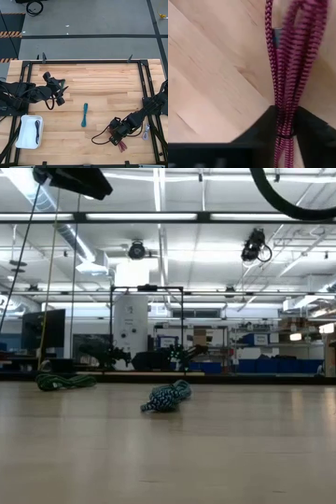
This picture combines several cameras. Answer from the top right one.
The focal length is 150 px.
Operator: What's the camera depth reading for the surface at (306,161)?
(A) 1.2 cm (B) 2.2 cm (C) 4.0 cm (D) 7.5 cm
Robot: (D)
Operator: Measure the surface at (318,25) to the surface at (306,161), straight line.
(A) 15.5 cm (B) 7.7 cm (C) 31.2 cm (D) 3.8 cm
Robot: (B)
Operator: Tell me how much more distant the surface at (275,74) is than the surface at (317,122).
(A) 1.3 cm (B) 2.7 cm
Robot: (B)
